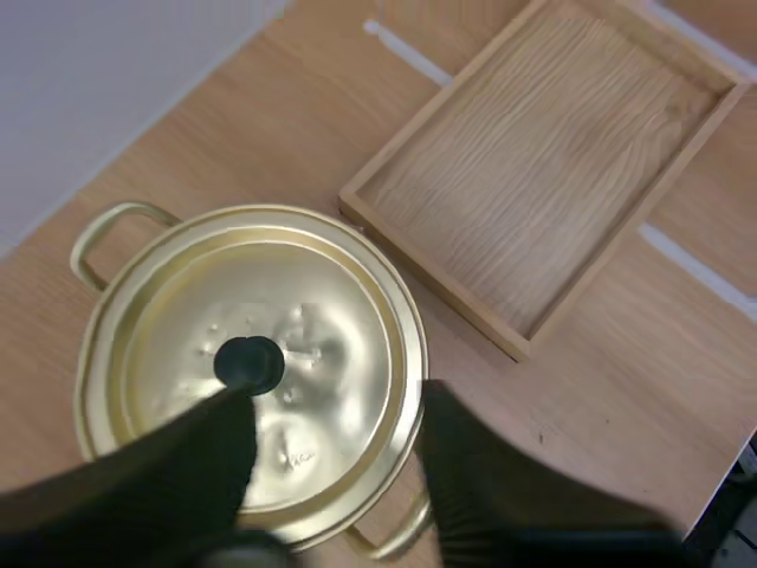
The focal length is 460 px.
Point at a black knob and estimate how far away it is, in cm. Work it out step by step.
Location: (248, 363)
Opposite edges: (213, 366), (284, 366)
Apparent size = 284 - 213 = 71 px
Real size ≈ 3.5 cm
Distance = focal length × real size / apparent size = 460 × 3.5 / 71 = 22.7 cm
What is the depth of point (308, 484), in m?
0.234
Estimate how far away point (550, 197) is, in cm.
34.5
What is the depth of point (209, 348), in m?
0.255
